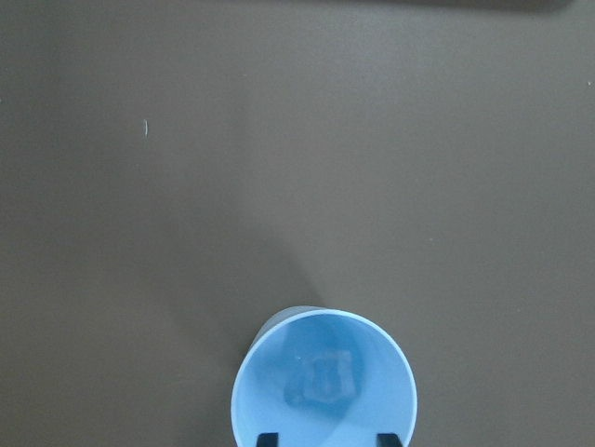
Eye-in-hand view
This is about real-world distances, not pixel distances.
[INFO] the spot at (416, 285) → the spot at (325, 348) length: 68 millimeters
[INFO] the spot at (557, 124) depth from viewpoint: 279 millimeters
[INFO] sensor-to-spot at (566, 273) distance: 276 millimeters
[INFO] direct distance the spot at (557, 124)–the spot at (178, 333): 270 millimeters
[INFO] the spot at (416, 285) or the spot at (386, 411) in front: the spot at (386, 411)
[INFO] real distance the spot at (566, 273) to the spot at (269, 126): 210 millimeters
